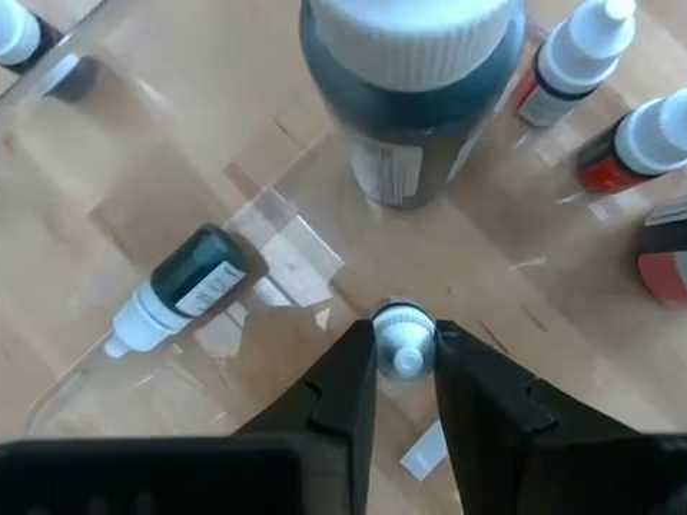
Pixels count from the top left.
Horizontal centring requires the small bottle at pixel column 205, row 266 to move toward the right.
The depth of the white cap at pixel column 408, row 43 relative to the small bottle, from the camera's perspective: closer.
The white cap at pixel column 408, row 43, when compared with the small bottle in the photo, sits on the right.
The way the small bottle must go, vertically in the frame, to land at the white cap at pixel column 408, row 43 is up.
